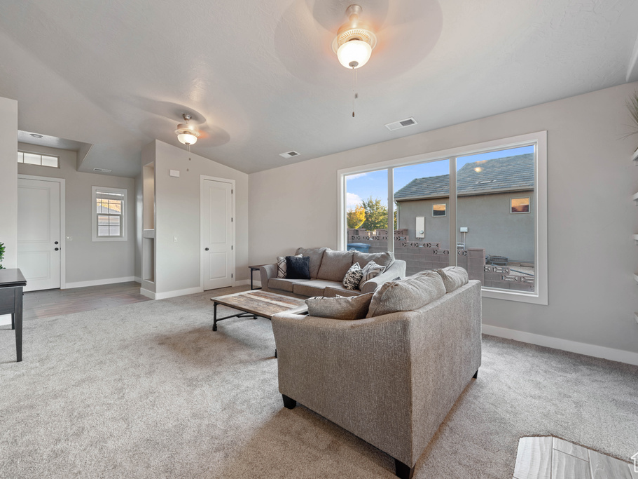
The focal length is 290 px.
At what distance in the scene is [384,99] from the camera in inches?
129

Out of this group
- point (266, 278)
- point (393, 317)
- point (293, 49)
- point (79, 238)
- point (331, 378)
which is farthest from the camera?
point (79, 238)

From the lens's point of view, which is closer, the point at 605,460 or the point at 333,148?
the point at 605,460

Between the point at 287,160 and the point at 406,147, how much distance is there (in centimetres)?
228

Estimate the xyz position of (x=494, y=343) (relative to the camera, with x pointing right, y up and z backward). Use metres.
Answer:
(1.88, -1.12, -3.21)

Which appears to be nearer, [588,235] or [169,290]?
[588,235]

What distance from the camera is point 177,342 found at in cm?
302

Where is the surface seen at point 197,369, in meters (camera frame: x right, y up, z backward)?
(-1.07, -1.13, -2.44)

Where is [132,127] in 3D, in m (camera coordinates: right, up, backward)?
(-3.16, 1.88, -4.67)

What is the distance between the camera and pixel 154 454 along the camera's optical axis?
1.48 m

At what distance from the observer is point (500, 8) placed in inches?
83.3

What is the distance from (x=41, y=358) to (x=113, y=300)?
8.18 feet

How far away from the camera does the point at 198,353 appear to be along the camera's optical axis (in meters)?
2.75

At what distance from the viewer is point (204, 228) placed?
18.8ft

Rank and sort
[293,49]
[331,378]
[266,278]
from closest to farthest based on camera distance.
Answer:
[331,378]
[293,49]
[266,278]

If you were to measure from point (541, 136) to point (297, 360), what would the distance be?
3384mm

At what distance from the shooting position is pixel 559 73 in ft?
8.85

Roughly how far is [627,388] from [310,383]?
2458 mm

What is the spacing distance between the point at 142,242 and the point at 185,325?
117 inches

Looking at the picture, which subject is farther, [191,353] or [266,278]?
[266,278]

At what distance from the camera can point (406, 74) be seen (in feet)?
9.32

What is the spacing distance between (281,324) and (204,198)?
4639mm

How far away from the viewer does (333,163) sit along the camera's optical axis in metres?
4.98
